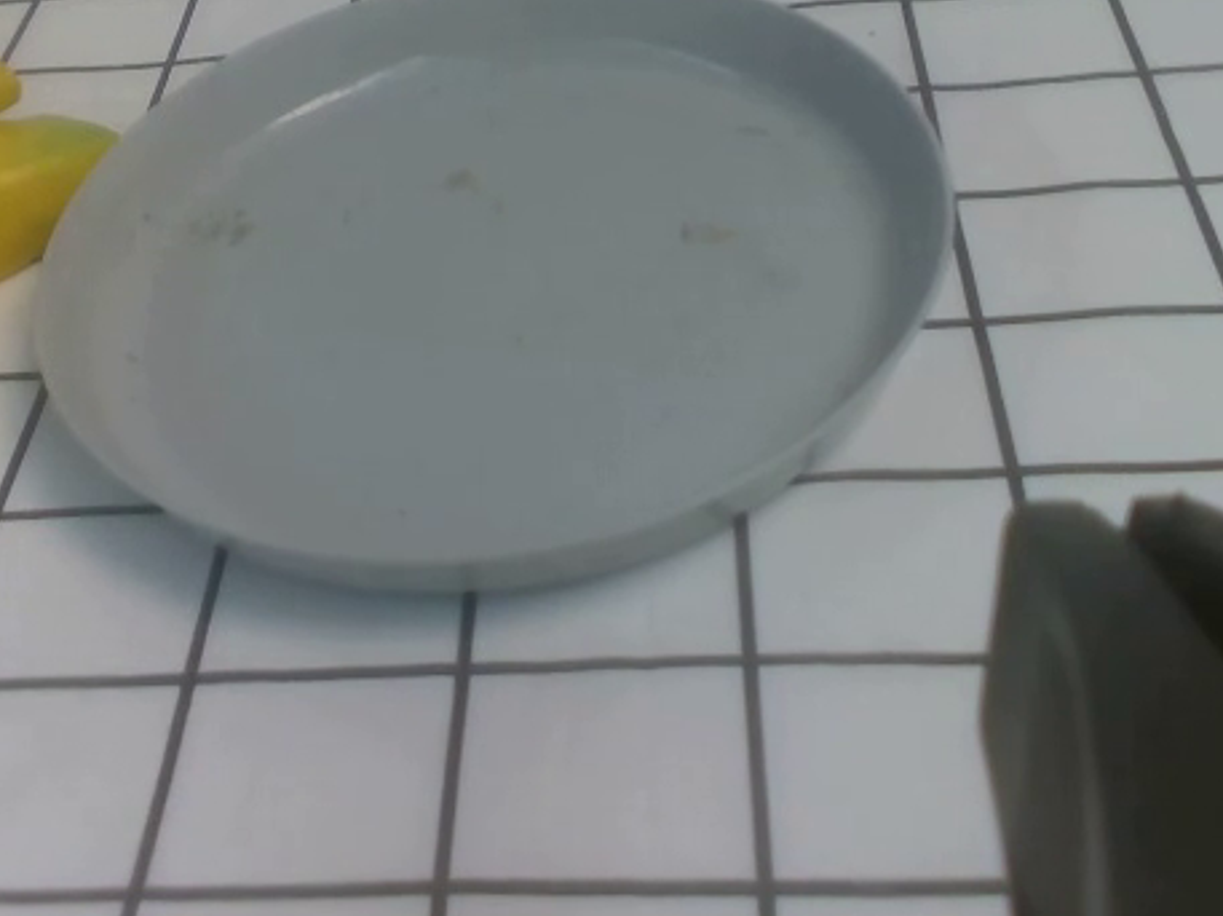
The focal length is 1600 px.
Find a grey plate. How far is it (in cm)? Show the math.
Pixel: (480, 277)
Endpoints: (36, 333), (951, 232)
Size in pixels = sqrt((951 - 36)^2 + (333 - 232)^2) = 921 px
Actual size ≈ 18.3 cm
Distance from the camera = focal length * actual size / size in pixels = 1600 * 18.3 / 921 = 31.8 cm
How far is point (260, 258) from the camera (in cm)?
35.4
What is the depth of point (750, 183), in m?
0.350
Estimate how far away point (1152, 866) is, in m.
0.073
